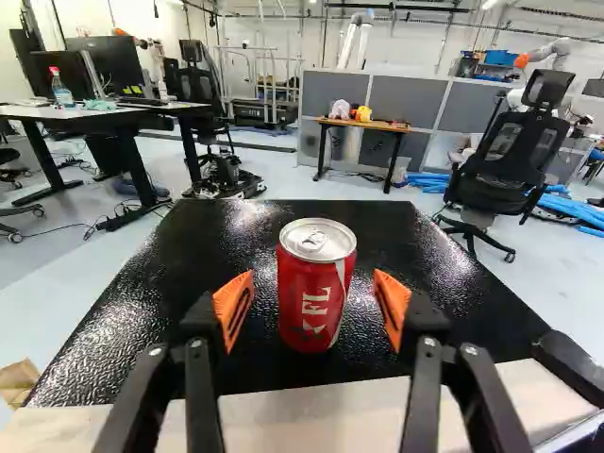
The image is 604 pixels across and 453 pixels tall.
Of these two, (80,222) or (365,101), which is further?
(365,101)

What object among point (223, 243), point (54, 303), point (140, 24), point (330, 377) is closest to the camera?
point (330, 377)

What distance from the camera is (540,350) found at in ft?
0.660

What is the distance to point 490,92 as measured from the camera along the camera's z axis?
2.415 metres

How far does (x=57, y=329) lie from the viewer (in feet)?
3.241

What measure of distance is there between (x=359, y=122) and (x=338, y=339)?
103.36 inches

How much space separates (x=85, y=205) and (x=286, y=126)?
4702 millimetres

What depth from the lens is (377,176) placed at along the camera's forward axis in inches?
120.46

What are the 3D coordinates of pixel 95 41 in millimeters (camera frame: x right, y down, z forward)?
(-1491, -1343, 1480)

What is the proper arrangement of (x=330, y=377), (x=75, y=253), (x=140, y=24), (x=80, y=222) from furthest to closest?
1. (x=140, y=24)
2. (x=80, y=222)
3. (x=75, y=253)
4. (x=330, y=377)

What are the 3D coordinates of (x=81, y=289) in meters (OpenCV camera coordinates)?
(-1.240, 0.288, 1.191)

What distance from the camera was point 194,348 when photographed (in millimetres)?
116

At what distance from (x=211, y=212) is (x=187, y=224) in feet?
0.161

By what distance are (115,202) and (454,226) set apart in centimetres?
298.7

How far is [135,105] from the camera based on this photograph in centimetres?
157.1

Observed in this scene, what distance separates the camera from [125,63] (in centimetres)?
158.1

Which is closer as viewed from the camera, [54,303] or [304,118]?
[54,303]

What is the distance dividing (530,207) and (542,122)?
608mm

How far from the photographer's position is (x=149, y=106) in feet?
5.361

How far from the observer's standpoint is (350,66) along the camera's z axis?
322.0 cm

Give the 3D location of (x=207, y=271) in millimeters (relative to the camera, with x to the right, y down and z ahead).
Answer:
(-129, 44, 280)

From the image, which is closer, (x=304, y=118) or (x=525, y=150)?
(x=525, y=150)

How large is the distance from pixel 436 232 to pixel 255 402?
36.3cm
